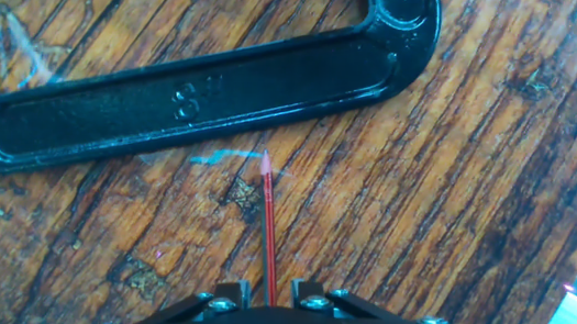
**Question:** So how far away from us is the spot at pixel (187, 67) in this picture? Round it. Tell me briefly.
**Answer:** It's about 28 cm away.

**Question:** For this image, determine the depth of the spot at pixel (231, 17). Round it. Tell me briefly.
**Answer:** I'd estimate 29 cm.

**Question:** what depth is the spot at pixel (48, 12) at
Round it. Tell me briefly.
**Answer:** It's roughly 29 cm from the lens.

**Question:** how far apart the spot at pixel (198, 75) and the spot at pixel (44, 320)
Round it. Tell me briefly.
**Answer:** That's roughly 17 cm.

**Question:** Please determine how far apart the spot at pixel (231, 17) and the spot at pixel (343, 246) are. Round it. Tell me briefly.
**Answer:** I get 15 cm.

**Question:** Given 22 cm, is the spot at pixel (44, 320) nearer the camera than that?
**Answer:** no

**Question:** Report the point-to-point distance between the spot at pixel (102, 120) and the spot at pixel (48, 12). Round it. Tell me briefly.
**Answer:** About 8 cm.

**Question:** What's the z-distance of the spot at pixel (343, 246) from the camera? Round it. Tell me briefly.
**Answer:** About 29 cm from the camera.

